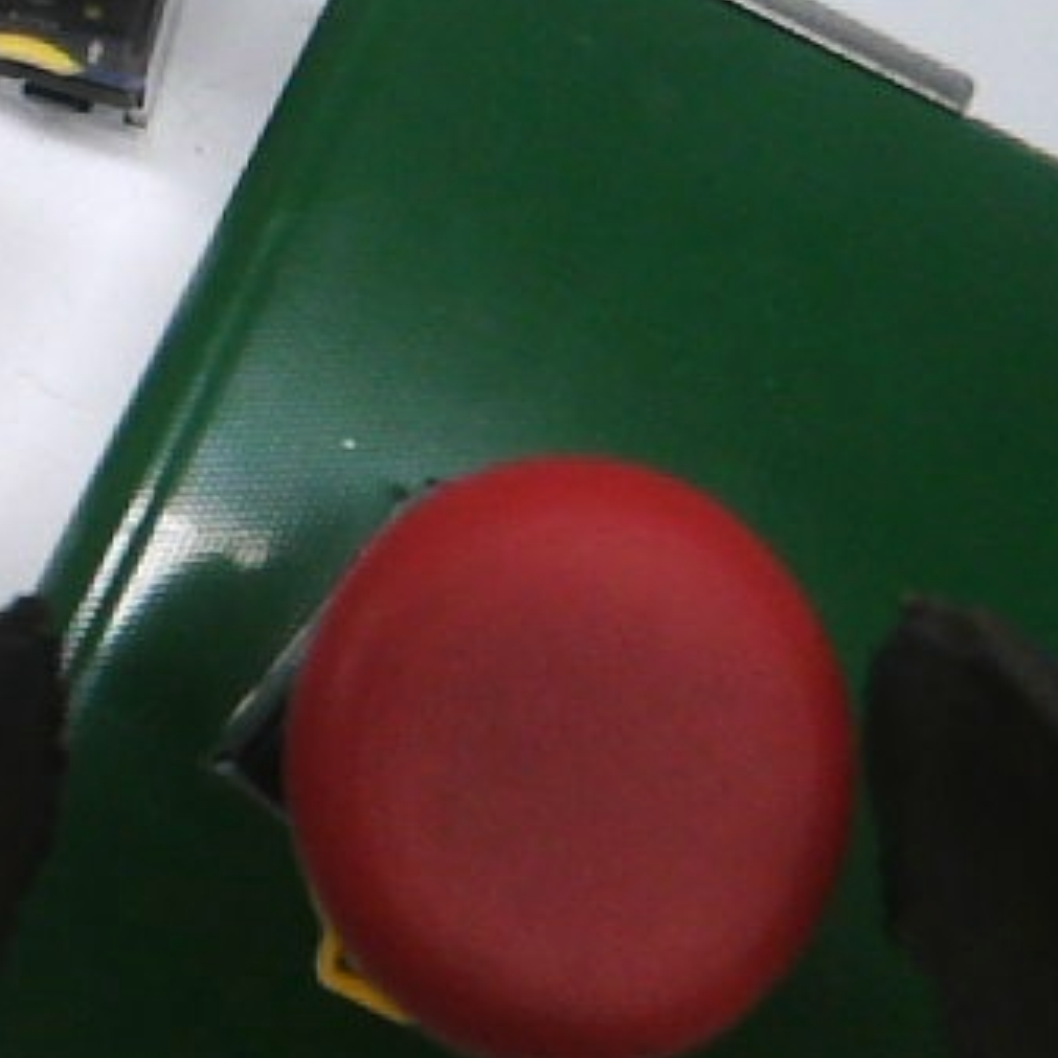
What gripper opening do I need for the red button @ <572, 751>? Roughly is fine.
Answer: 4 cm
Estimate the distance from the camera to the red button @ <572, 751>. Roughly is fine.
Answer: 10 cm
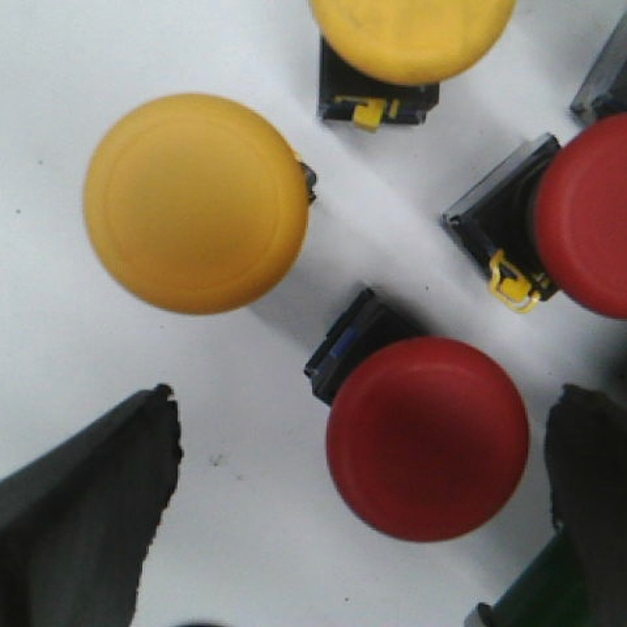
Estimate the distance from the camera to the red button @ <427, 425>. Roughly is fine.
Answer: 12 cm
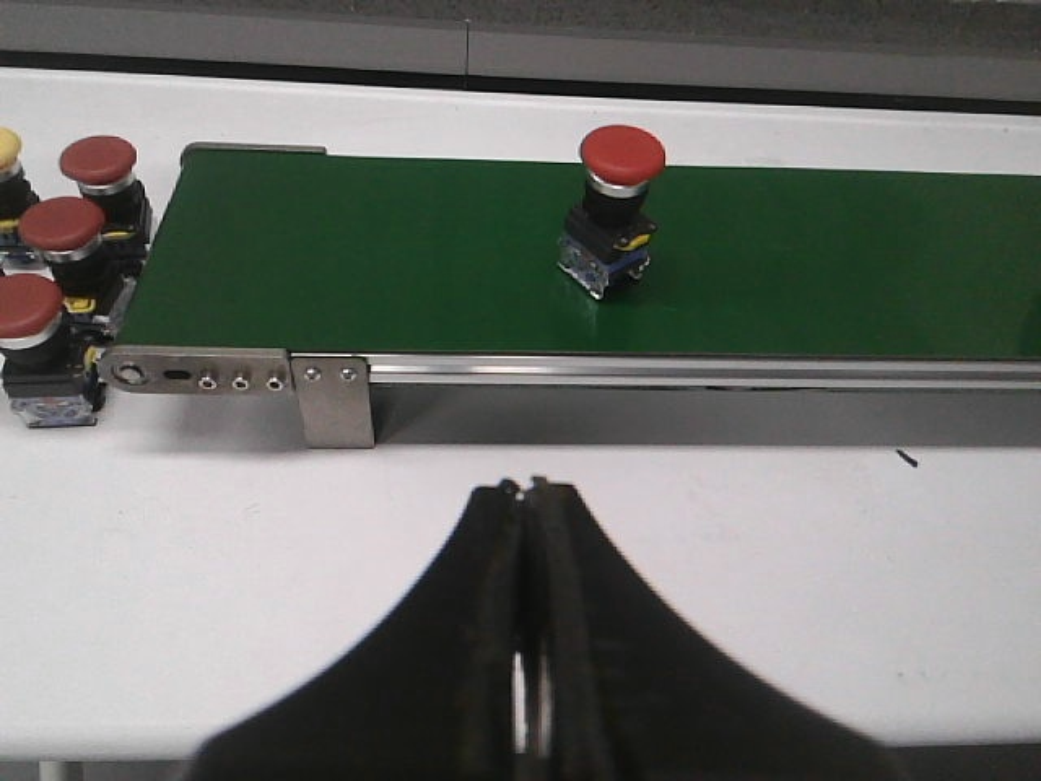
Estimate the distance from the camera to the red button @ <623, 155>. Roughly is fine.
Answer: 35 cm
